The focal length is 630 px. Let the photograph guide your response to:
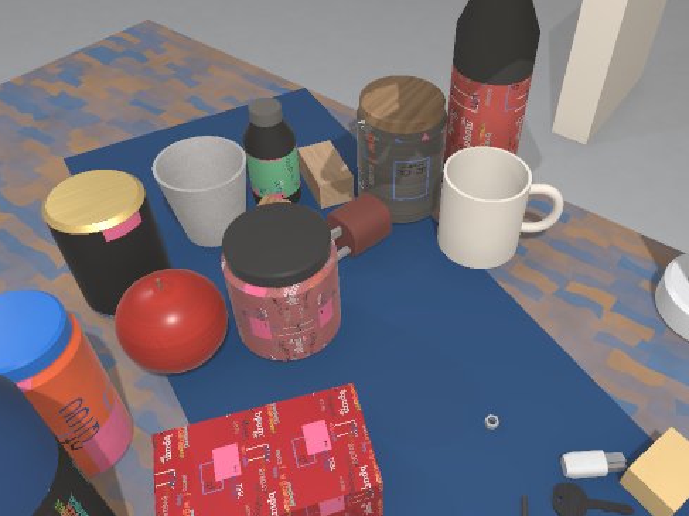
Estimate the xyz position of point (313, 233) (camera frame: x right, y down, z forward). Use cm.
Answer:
(-2.2, -1.9, 48.5)

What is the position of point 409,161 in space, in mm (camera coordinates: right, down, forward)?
(61, -89, 579)

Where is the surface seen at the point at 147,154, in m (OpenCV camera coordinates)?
(-0.215, -0.115, 0.733)

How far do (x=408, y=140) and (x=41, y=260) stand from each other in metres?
0.360

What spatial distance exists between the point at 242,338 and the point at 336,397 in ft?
0.431

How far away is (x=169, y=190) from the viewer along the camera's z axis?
1.872ft

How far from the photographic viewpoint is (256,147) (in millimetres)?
610

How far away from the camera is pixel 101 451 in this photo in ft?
1.514

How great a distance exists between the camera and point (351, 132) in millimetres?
759

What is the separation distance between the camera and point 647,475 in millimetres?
424

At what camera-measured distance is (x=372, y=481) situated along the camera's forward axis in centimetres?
39.4

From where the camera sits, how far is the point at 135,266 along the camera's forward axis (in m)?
0.535

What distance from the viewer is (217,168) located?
2.091 ft

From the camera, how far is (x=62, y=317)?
40.1 centimetres
